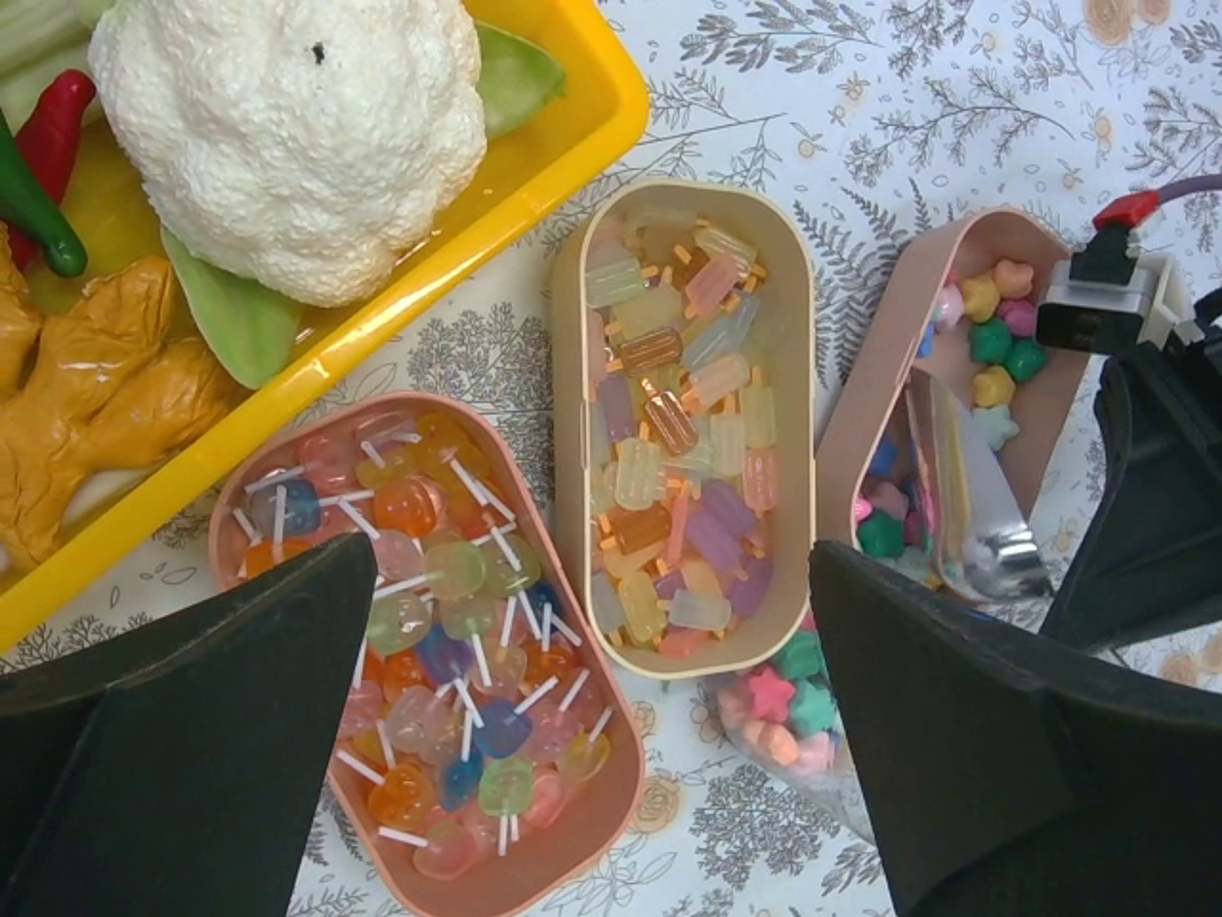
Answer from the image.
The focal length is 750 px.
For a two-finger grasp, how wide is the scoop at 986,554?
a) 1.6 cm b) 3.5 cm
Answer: b)
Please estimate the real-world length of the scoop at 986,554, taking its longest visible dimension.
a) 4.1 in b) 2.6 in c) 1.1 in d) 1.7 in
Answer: a)
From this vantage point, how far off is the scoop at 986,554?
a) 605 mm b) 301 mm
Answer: b)
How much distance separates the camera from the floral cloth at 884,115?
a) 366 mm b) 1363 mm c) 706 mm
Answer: a)
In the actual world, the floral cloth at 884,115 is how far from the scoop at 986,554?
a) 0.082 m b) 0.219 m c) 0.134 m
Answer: b)
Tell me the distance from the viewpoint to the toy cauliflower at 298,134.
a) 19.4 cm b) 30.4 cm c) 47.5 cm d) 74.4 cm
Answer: a)
